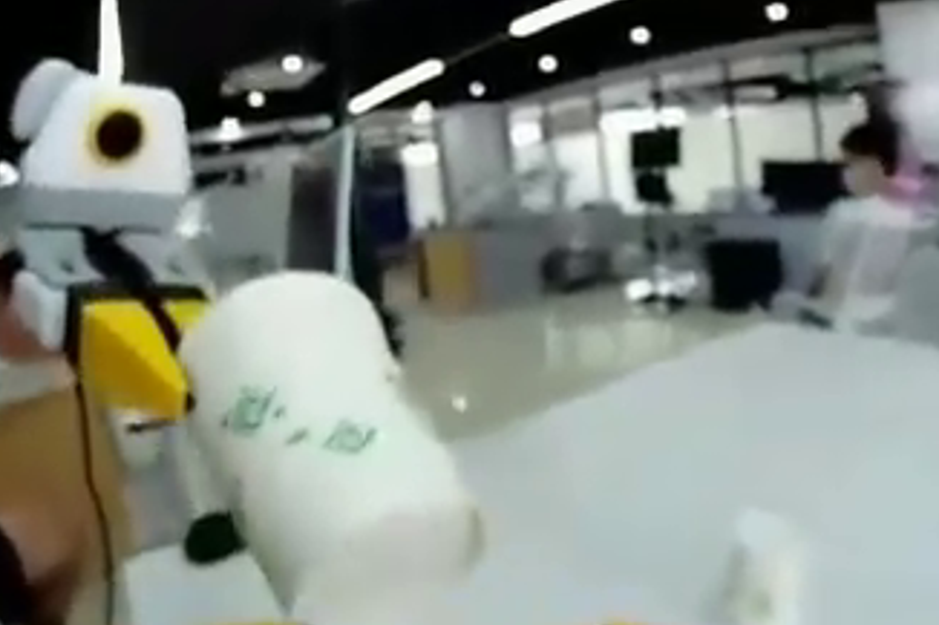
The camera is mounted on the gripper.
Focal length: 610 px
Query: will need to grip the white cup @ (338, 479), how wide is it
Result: 54 mm, roughly.
